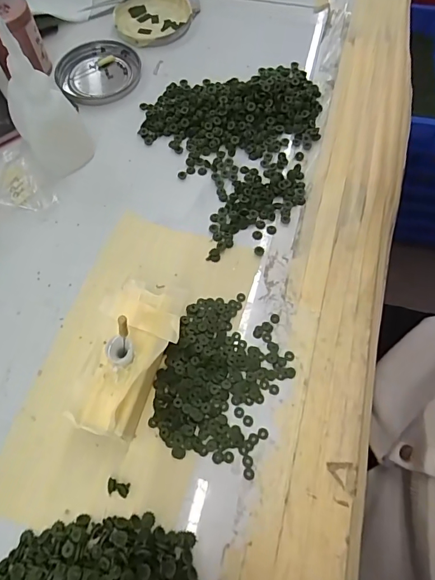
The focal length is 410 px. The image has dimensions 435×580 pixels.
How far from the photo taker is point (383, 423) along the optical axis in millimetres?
370

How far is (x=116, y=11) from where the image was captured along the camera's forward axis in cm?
37.4

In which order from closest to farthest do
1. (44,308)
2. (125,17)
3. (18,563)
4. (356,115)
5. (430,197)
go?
1. (18,563)
2. (44,308)
3. (356,115)
4. (125,17)
5. (430,197)

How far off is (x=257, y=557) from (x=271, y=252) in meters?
0.174

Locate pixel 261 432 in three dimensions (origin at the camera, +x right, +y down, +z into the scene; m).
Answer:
(0.024, 0.080, 0.252)

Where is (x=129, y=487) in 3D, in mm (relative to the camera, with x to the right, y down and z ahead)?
(-50, 107, 239)

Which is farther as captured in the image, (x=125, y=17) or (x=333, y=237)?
(x=125, y=17)

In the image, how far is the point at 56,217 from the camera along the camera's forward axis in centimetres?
29.8

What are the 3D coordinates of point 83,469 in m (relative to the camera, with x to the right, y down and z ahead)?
(-0.077, 0.099, 0.242)

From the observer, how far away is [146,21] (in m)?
0.382

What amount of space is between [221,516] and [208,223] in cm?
18.0

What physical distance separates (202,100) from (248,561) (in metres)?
0.311

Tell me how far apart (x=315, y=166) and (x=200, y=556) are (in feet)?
0.865

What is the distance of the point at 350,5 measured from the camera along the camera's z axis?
15.39 inches

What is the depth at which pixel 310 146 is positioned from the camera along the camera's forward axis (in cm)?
32.5

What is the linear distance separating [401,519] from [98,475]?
8.71 inches

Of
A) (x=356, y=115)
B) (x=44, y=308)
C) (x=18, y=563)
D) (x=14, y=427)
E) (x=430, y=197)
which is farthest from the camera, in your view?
(x=430, y=197)

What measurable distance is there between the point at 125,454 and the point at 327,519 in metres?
0.113

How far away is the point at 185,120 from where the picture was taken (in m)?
0.323

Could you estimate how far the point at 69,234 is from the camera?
0.295m

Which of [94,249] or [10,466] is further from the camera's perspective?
[94,249]

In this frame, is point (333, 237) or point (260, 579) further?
point (333, 237)

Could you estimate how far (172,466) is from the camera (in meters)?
0.245
